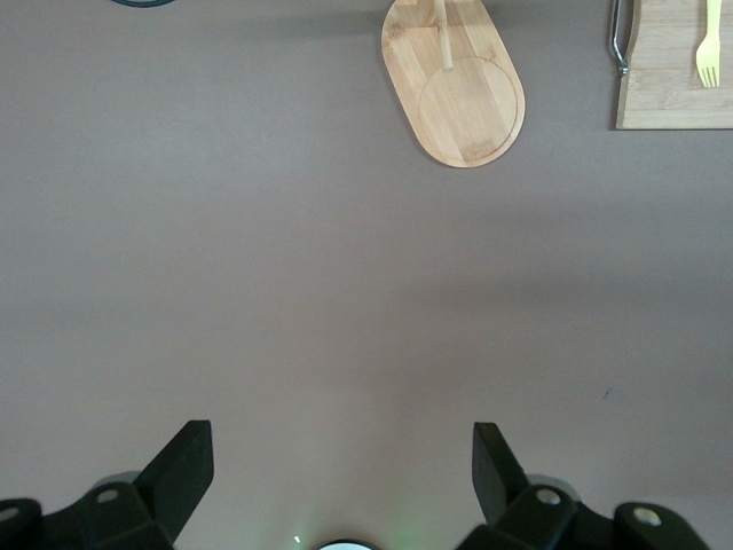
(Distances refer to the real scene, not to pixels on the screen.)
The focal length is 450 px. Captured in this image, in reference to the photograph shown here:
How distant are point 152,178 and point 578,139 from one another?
0.54 m

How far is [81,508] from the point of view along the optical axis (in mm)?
102

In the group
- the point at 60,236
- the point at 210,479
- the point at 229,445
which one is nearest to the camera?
the point at 210,479

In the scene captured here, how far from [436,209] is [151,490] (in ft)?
1.65

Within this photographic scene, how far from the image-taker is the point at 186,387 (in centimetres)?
63.8

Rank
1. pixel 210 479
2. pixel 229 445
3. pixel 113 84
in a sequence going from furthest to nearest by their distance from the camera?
pixel 229 445 > pixel 113 84 > pixel 210 479

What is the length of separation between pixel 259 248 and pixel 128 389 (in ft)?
0.95

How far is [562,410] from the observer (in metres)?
0.64

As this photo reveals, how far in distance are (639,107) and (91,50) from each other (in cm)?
66.4

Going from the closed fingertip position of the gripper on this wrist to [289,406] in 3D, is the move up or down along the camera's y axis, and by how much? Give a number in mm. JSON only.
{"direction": "down", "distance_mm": 120}

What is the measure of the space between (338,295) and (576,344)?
1.107 ft

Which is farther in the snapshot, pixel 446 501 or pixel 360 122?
pixel 446 501

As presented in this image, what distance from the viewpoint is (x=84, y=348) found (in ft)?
2.05

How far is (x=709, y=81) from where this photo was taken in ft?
1.70

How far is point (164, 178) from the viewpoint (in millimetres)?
569

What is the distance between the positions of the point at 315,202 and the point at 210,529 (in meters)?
0.54

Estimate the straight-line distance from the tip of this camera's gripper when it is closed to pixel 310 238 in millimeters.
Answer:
441

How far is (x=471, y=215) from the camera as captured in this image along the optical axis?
1.887 feet

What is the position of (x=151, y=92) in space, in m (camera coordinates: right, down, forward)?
(-0.270, -0.232, 0.544)

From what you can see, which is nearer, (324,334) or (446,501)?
(324,334)

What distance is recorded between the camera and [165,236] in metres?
0.59

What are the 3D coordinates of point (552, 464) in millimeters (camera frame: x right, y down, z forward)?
(273, 276, 660)

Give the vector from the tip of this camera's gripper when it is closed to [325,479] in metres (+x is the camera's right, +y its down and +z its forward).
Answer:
(-0.057, 0.241, 0.507)

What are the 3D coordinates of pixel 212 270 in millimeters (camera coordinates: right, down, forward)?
(-212, -12, 597)

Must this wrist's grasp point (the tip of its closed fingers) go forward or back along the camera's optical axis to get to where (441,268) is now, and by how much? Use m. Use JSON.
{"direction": "forward", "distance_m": 0.428}

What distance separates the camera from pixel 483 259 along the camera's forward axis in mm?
588

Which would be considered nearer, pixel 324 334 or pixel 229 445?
pixel 324 334
